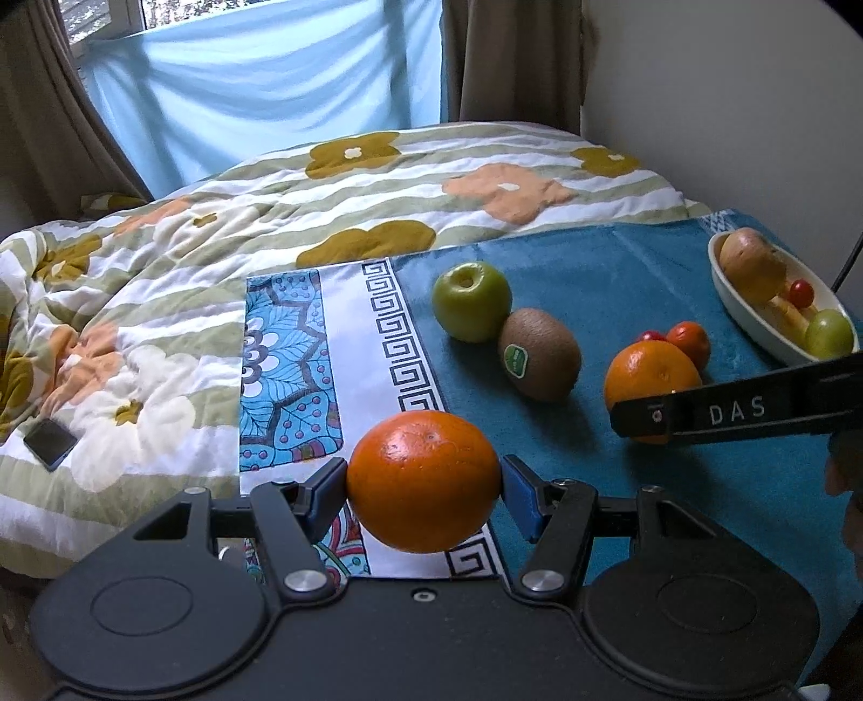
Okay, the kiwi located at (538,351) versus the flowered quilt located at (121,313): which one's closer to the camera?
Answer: the kiwi
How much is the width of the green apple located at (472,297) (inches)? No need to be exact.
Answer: 2 inches
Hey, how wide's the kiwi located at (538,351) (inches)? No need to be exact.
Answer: 2 inches
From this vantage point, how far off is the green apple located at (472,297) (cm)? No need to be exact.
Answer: 25 centimetres
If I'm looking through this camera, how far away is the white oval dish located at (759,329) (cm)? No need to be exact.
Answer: 24 centimetres
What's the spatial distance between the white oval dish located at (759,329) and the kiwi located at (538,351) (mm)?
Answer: 212 millimetres
